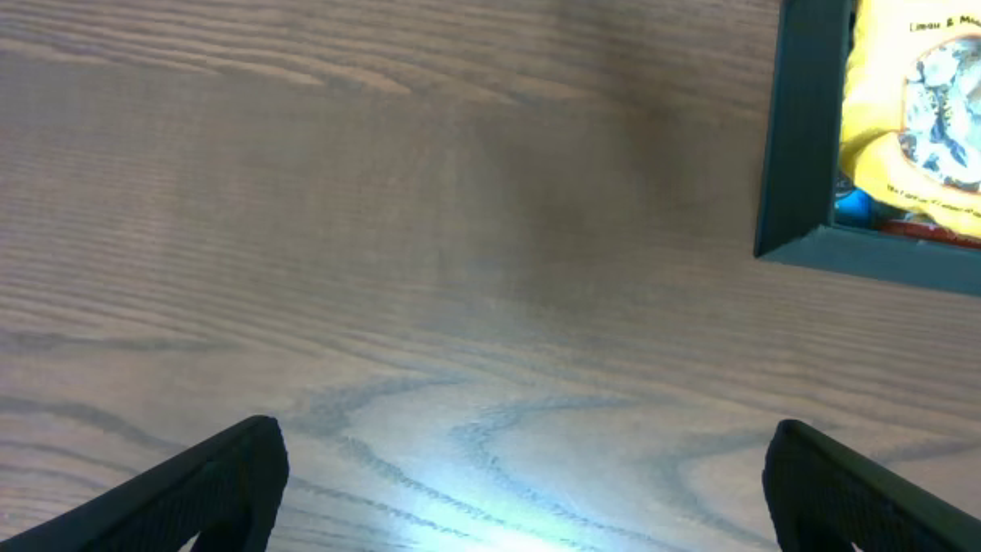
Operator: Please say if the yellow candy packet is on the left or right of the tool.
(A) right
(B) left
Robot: (A)
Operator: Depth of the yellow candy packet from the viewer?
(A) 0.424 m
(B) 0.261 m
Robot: (B)
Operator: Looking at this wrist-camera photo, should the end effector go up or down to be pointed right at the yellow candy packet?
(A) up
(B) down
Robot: (A)
